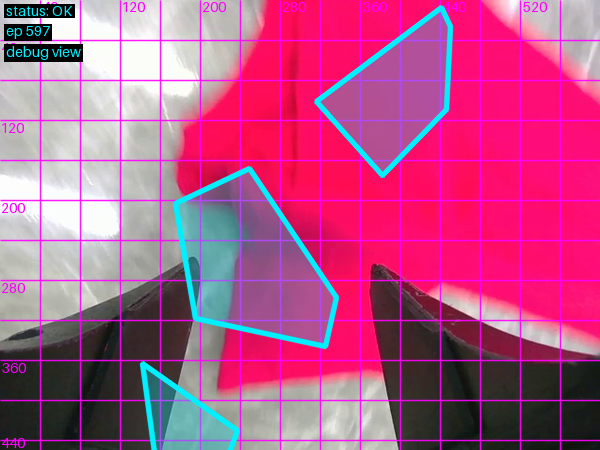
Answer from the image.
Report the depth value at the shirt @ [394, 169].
about 29.2 centimeters
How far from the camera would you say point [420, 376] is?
about 8.9 centimeters
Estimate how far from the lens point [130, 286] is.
about 25.5 centimeters
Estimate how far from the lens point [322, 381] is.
about 33.3 centimeters
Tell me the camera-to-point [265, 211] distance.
about 25.9 centimeters
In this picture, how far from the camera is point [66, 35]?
about 20.7 centimeters
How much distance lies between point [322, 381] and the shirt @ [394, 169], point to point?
about 19.8 centimeters
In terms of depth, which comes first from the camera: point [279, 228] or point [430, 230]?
point [279, 228]
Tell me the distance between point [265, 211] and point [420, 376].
about 18.5 centimeters
